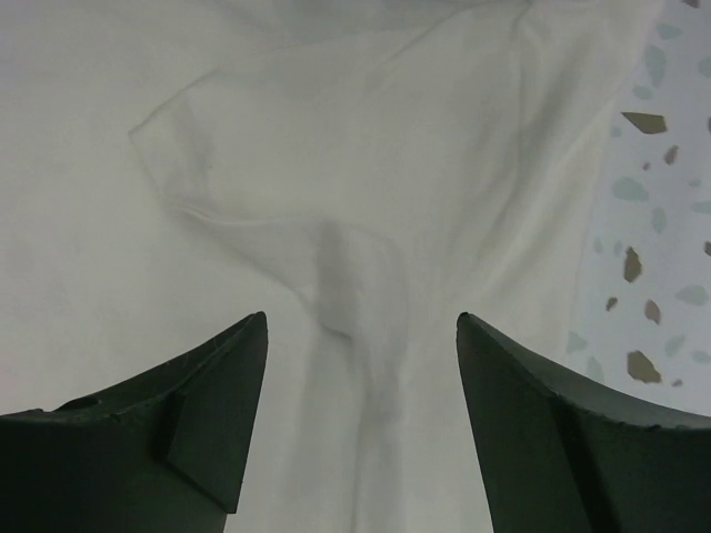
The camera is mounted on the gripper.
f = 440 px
[request] Estimate the camera's range to the surface at 633,492.
[reply] 0.055 m.
[request] So how far away from us is the surface at 197,74 in this picture?
[reply] 0.215 m.
[request] Depth to the surface at 56,183, please.
[reply] 0.211 m.
[request] Calculate the distance from the surface at 197,74 to the surface at 512,322.
[reply] 0.206 m.
[request] Please determine how far apart the surface at 247,308 and the surface at 56,183 are.
[reply] 0.111 m.
[request] Is the surface at 336,23 more distant from the camera than 0.5 m?
[reply] No.
